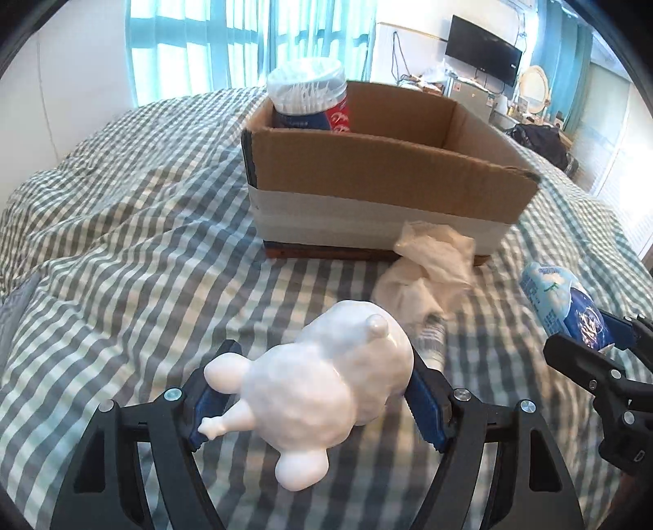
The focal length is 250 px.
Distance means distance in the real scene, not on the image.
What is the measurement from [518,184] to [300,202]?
15.7cm

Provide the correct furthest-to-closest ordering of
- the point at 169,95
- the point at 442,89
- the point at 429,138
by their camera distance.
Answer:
the point at 442,89 → the point at 169,95 → the point at 429,138

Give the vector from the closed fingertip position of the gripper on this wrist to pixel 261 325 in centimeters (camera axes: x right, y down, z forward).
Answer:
(-3.3, -0.7, 1.7)

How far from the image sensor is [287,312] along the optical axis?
0.162 metres

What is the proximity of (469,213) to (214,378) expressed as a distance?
0.181 m

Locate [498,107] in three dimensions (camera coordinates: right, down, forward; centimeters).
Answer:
(156.3, -149.1, 133.9)

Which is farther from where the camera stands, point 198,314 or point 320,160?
point 198,314

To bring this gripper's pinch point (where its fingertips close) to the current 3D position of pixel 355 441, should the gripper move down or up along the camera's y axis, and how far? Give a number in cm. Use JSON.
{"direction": "down", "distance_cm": 4.8}

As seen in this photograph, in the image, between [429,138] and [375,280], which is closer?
[375,280]

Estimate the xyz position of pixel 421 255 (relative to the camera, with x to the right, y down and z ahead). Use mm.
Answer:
(62, -14, 141)

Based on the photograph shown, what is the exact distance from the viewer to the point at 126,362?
0.132m

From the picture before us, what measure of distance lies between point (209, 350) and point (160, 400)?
2.93 inches

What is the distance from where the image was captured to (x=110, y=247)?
18.5 centimetres

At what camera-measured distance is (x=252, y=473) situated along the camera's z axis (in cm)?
9.8

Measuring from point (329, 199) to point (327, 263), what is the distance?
0.204 feet

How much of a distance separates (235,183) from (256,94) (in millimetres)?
349

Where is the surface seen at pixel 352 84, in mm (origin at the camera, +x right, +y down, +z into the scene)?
(40, -224, 223)

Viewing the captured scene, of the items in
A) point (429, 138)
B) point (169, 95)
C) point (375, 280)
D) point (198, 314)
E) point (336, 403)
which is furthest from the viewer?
point (169, 95)

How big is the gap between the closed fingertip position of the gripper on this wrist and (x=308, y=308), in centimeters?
4.2

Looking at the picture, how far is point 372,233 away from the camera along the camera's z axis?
0.565 feet

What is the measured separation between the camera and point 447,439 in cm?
5.7

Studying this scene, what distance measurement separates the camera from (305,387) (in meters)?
0.070

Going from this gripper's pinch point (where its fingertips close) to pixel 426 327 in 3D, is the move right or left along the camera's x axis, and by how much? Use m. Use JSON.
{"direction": "right", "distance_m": 0.066}

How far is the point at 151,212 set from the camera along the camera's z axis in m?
0.194

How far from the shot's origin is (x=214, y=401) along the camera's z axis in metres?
0.079

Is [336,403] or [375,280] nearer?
[336,403]

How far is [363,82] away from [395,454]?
0.338 m
